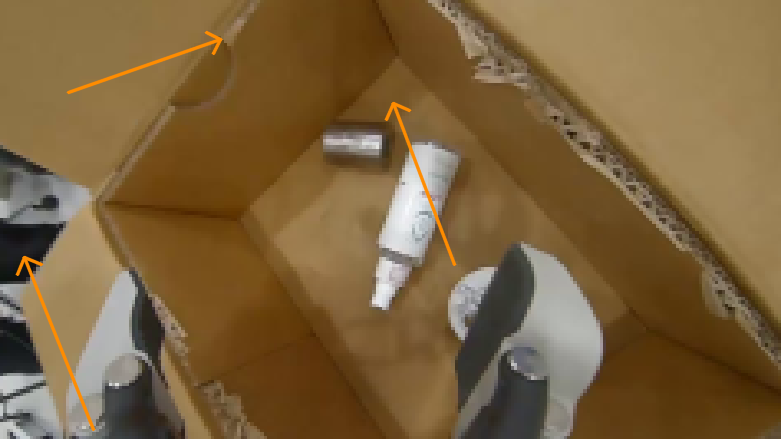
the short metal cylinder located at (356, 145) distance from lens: 30.0 centimeters
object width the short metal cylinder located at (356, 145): 3.8 centimeters
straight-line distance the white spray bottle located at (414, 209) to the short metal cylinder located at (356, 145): 7.6 centimeters
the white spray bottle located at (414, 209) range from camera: 26.9 centimeters
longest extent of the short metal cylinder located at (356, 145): 6.1 centimeters
